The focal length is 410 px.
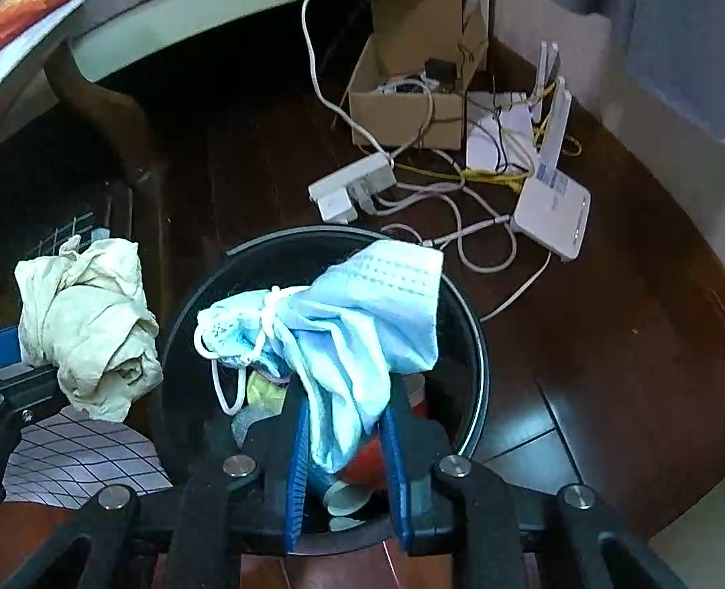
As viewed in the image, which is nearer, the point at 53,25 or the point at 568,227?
the point at 53,25

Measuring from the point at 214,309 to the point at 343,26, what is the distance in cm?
92.2

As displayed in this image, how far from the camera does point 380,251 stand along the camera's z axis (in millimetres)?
102

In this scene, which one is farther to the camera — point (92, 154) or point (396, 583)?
point (92, 154)

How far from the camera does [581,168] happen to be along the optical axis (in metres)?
0.624

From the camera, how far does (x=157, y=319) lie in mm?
486

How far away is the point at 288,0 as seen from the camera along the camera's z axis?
58.3 cm

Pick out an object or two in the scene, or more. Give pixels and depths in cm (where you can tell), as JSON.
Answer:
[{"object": "power strip", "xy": [349, 184], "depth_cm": 60.8}, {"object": "cloth wad", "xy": [89, 320], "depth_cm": 11.6}, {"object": "bin", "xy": [464, 307], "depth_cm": 27.1}, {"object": "crumpled blue face mask", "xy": [358, 329], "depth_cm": 10.3}, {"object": "white router", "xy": [552, 215], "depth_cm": 55.2}, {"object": "cardboard box", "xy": [417, 87]}]

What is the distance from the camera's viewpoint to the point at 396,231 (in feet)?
2.023

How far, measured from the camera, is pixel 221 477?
7.2 cm

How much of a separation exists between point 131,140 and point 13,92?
0.378 meters

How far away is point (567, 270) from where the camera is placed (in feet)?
1.785

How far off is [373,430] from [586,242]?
1.888 feet

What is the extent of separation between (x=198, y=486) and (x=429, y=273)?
69 mm

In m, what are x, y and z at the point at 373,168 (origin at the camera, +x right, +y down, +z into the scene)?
(0.018, -0.191, 0.605)

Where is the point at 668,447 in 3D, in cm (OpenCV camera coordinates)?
(39.8, 20.0, 39.7)

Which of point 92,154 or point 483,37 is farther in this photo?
point 92,154

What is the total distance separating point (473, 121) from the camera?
2.197ft
